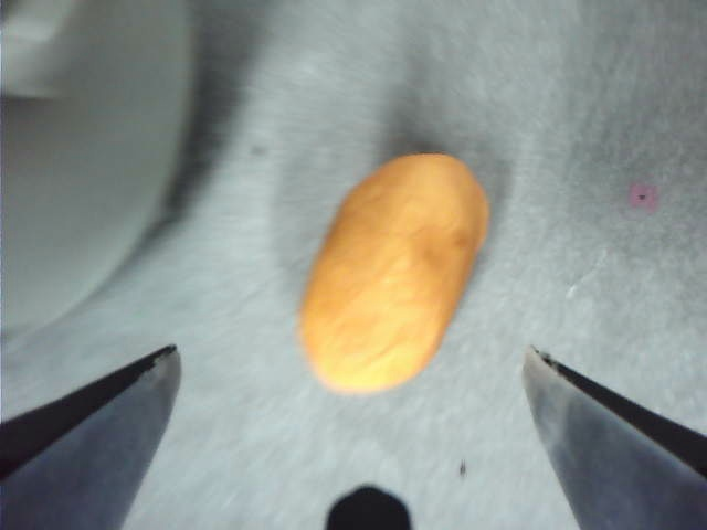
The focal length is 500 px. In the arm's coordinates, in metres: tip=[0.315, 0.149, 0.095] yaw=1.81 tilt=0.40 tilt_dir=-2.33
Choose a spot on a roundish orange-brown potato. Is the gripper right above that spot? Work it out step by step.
Roundish orange-brown potato: at (393, 264)
Spot straight below the gripper: (382, 337)
Gap right in the picture ≈ 0.004 m
Gap up in the picture ≈ 0.025 m
Picture right, in the arm's axes = (cos(yaw), sin(yaw)) = (cos(1.81), sin(1.81)) = (-0.237, 0.972)
Picture up, in the arm's axes = (-sin(yaw), cos(yaw)) = (-0.972, -0.237)
Move = gap right · picture right + gap up · picture up = 0.004 · (-0.237, 0.972) + 0.025 · (-0.972, -0.237) = (-0.025, -0.002) m
Goal = tip + move = (0.315, 0.149) + (-0.025, -0.002) = (0.290, 0.147) m
Length of the move = √((-0.025)² + (-0.002)²) = 0.025 m
Lined up (within 0.02 m)? 0.025 ≥ 0.02, so no
